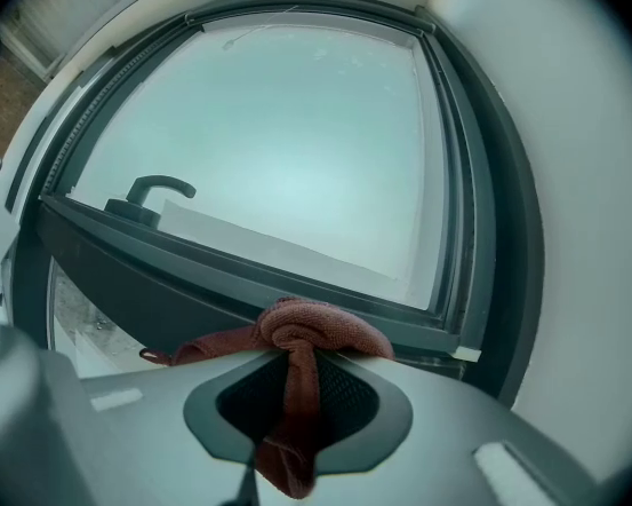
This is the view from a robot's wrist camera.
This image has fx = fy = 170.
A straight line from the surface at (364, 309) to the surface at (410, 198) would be 177mm long.
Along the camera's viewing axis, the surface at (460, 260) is 136mm out.
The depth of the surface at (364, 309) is 128mm.
